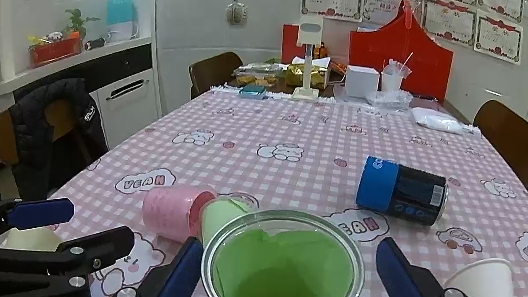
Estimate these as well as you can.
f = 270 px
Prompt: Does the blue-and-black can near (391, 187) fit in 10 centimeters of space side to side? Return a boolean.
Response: True

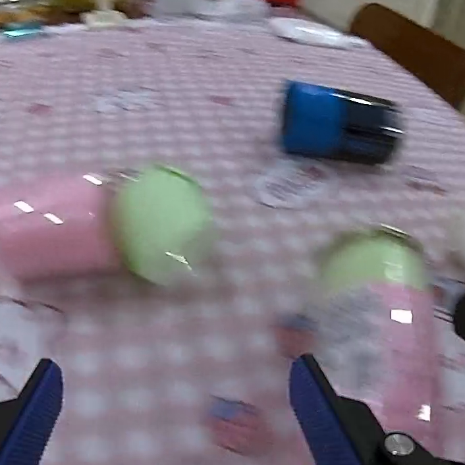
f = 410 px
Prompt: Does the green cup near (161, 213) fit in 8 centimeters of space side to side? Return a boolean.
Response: True

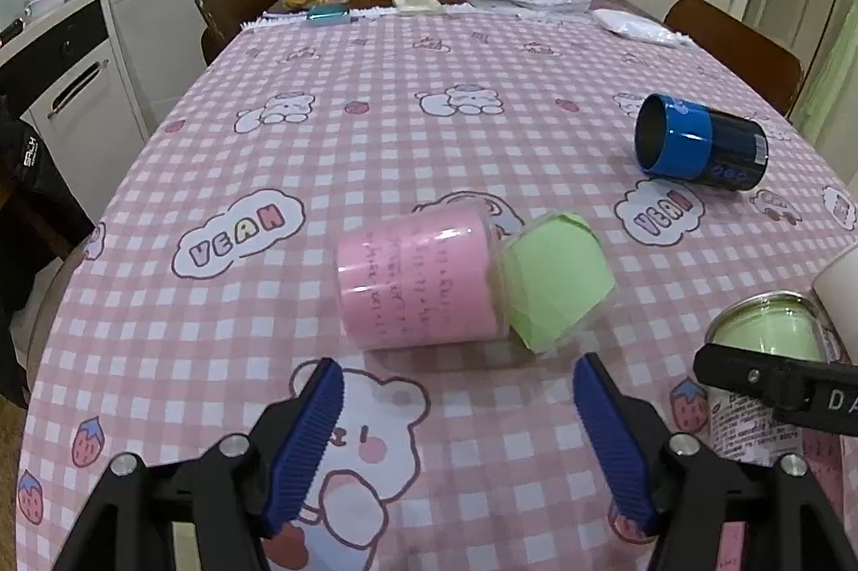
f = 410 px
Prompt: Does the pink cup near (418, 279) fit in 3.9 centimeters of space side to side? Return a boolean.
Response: False

